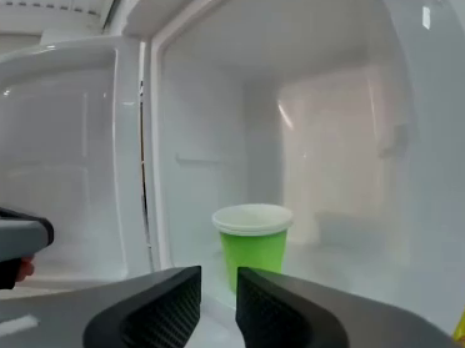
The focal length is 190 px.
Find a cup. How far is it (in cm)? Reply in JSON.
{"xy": [253, 232], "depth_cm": 14.4}
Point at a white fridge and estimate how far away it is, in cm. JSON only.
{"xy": [291, 61], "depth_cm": 24.4}
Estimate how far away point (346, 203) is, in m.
0.22
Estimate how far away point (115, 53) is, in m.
0.22
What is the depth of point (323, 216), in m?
0.24
